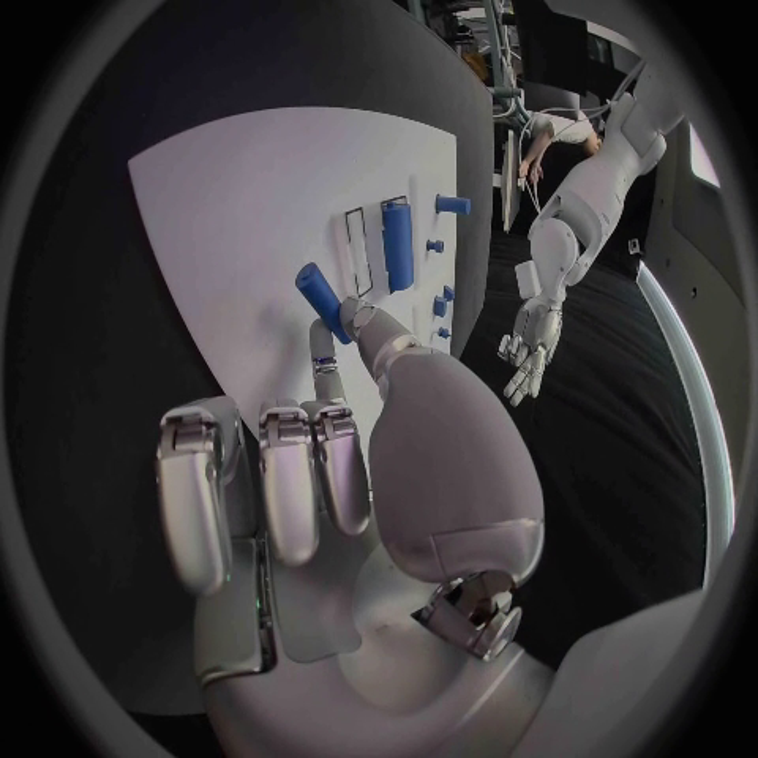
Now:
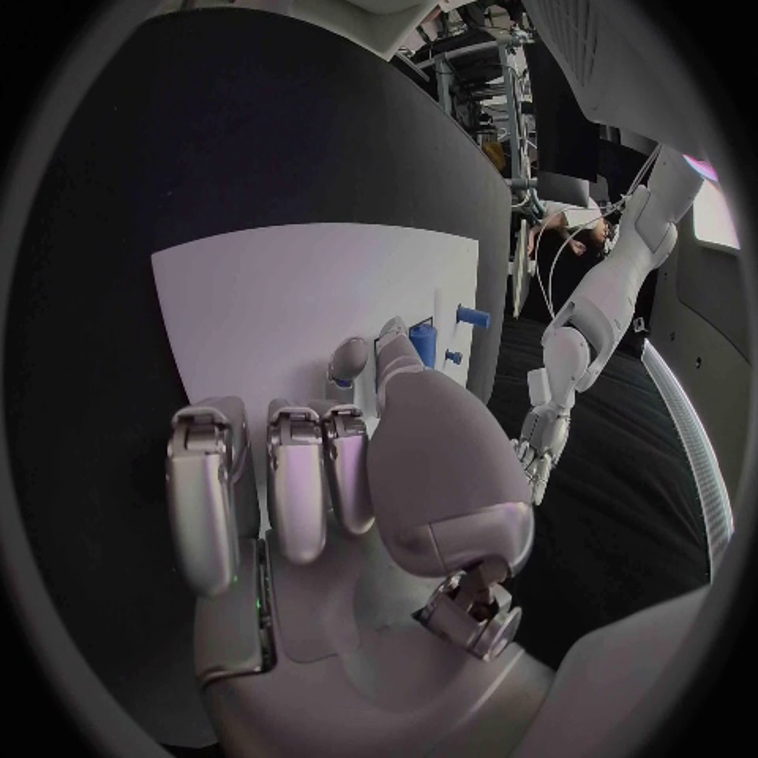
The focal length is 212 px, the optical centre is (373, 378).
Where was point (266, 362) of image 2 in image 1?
[243, 235]
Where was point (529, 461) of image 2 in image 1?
[523, 359]
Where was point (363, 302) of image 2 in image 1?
[336, 179]
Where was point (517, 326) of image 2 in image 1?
[507, 242]
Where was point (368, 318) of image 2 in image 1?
[342, 194]
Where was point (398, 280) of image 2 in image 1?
[371, 161]
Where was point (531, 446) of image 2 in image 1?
[524, 342]
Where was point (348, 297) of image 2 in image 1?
[320, 174]
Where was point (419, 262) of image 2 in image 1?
[391, 147]
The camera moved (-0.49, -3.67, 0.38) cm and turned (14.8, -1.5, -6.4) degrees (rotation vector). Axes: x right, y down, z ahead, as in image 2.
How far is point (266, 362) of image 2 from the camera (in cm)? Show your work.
Match in image 1: (243, 235)
Lens distortion: too large to triangulate
Depth by eye ≈ 10.5 cm
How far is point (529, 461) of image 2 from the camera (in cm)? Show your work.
Match in image 1: (523, 359)
Lens distortion: too large to triangulate
Depth by eye ≈ 31.1 cm
